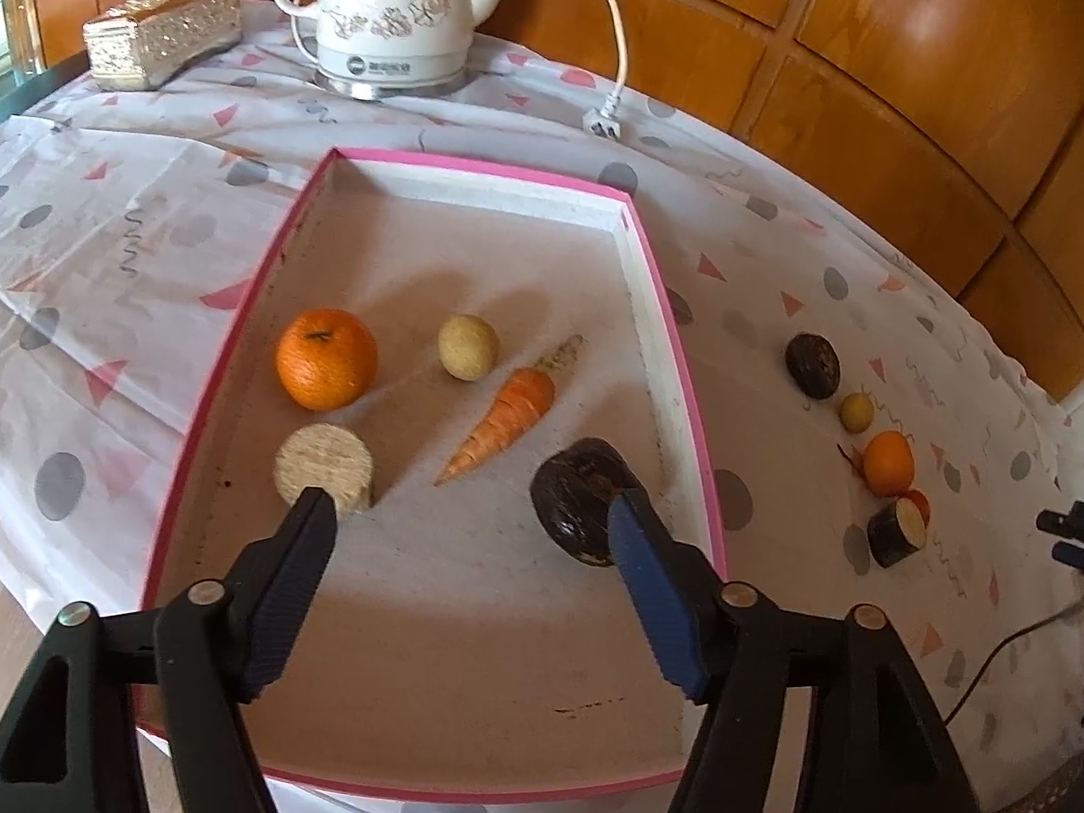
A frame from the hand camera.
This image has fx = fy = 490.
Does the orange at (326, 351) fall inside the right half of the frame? No.
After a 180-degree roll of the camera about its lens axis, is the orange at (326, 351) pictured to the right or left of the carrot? Right.
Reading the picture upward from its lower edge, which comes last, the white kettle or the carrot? The white kettle.
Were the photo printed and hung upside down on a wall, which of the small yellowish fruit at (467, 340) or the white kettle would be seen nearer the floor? The white kettle.
